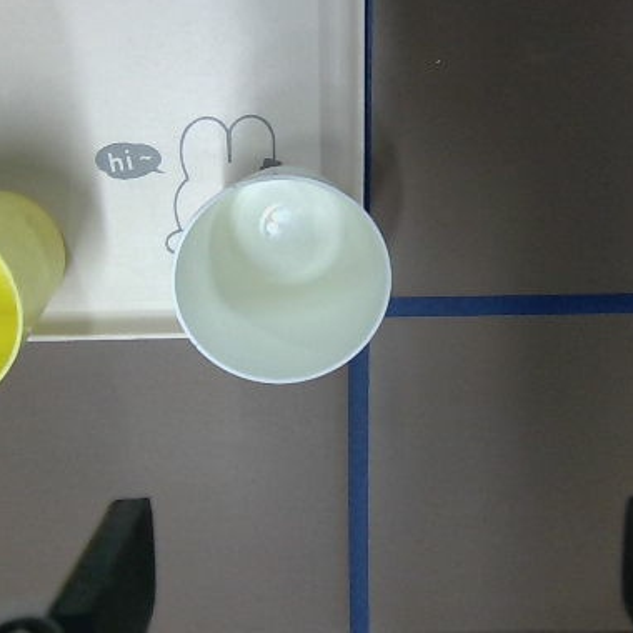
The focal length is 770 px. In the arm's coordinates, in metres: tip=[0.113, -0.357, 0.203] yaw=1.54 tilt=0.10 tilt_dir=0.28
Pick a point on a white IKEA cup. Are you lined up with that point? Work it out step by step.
White IKEA cup: pixel (282, 274)
Where the gripper would land: (361, 323)
Offset right in the image ≈ -0.032 m
Offset up in the image ≈ 0.000 m
Image right, in the arm's axes = (cos(yaw), sin(yaw)) = (cos(1.54), sin(1.54)) = (0.031, 1.000)
Image up, in the arm's axes = (-sin(yaw), cos(yaw)) = (-1.000, 0.031)
Move = offset right · image right + offset up · image up = -0.032 · (0.031, 1.000) + 0.000 · (-1.000, 0.031) = (-0.001, -0.032) m
New position = tip + move = (0.113, -0.357) + (-0.001, -0.032) = (0.112, -0.389) m
Distance to move = √((-0.001)² + (-0.032)²) = 0.032 m
Lined up (within 0.02 m)? 0.032 ≥ 0.02, so no
